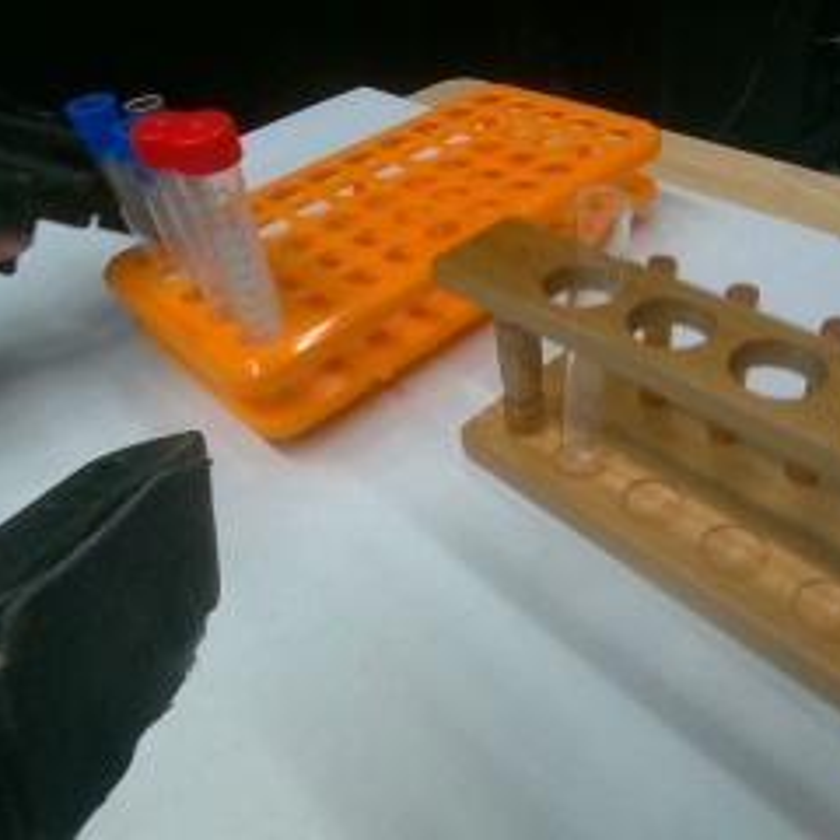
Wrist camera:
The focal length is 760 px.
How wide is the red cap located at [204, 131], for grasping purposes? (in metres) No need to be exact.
Something like 0.02 meters.

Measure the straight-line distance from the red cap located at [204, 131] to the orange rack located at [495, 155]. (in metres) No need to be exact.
0.17 meters

